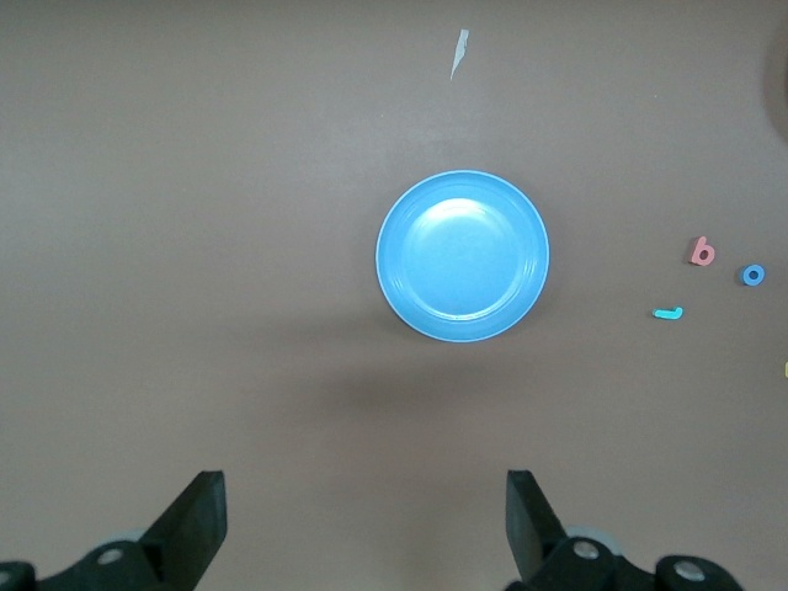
Is the blue plate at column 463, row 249 further left than the gripper is? (yes/no) Answer: No
Before grasping, in my camera's picture, do I need to go up or down to point straight at the blue plate? Answer: Up
How far ahead, along the approach direction, is the blue plate from the gripper fingers? Answer: Approx. 0.405 m
